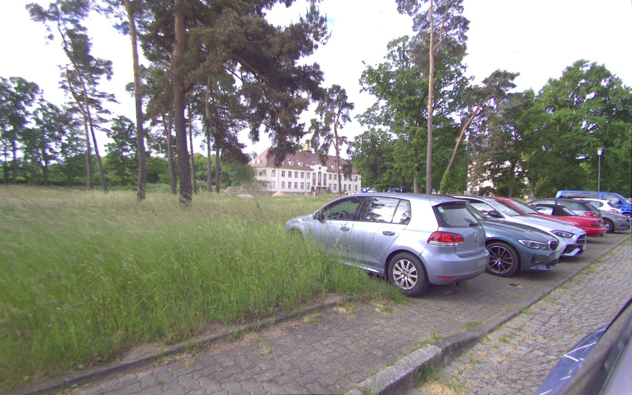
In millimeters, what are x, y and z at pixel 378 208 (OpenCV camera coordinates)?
(1090, 229, 5337)

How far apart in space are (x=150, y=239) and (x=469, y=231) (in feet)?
14.2

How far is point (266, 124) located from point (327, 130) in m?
55.9

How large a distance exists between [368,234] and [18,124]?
331 feet

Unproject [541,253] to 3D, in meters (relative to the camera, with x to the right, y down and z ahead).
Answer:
(4.16, 1.03, 5.90)

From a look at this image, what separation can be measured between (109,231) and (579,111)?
75.7 m

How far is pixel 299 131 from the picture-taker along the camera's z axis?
10.2 m

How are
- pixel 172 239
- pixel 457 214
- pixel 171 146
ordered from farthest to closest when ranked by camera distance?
pixel 171 146 > pixel 457 214 > pixel 172 239

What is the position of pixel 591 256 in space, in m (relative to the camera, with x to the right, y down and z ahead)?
(7.06, 1.54, 8.26)

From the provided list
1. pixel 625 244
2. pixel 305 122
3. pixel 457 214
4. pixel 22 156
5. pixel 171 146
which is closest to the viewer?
pixel 457 214

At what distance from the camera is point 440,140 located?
187 feet

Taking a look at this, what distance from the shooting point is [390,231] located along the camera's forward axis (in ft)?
16.5

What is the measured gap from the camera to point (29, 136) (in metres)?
77.0

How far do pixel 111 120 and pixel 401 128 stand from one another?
4350cm

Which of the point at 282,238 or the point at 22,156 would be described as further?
the point at 22,156

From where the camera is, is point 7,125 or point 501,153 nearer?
point 501,153

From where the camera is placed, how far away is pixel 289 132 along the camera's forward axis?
31.6 feet

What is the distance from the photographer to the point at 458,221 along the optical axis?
15.3 ft

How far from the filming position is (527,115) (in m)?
54.5

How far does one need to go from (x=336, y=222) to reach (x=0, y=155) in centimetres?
10058

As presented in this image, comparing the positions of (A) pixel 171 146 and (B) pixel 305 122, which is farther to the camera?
(A) pixel 171 146

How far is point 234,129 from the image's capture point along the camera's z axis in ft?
166

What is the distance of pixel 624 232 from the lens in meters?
14.5
